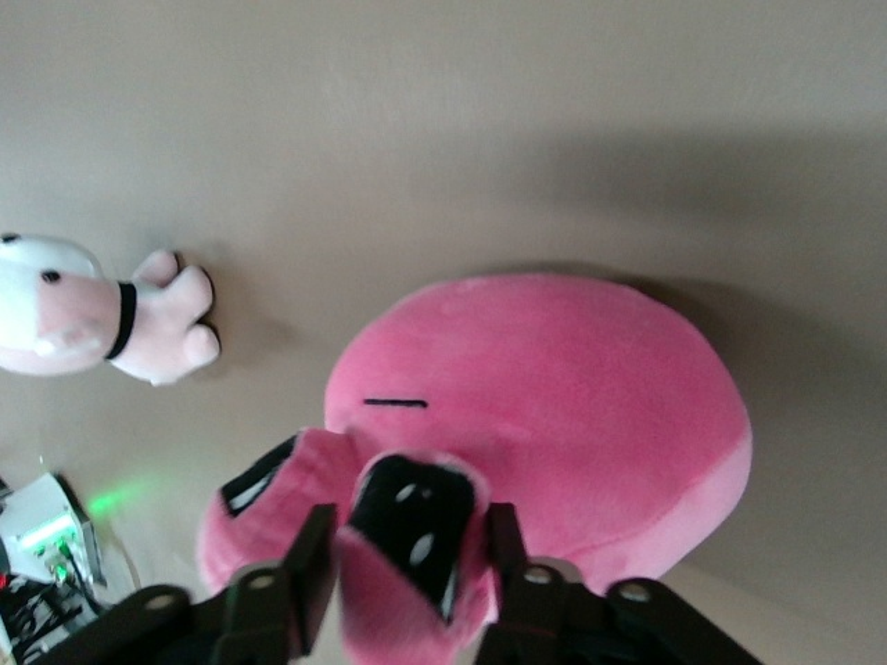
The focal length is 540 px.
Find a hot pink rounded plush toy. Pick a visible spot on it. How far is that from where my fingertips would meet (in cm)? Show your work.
Where the fingertips would meet: at (411, 529), depth ≈ 16.4 cm
Hot pink rounded plush toy: at (556, 395), depth ≈ 18.4 cm
Ahead = object depth − fingertip depth = 18.4 − 16.4 = 2.0 cm
Right of the fingertips ≈ 4.8 cm
Down from the fingertips ≈ -3.9 cm
Straight-line distance = √(ahead² + right² + down²) = √(2.0² + 4.8² + (-3.9)²) = 6.5 cm
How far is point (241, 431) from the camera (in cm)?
54.7
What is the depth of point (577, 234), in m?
0.274
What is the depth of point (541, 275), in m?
0.272
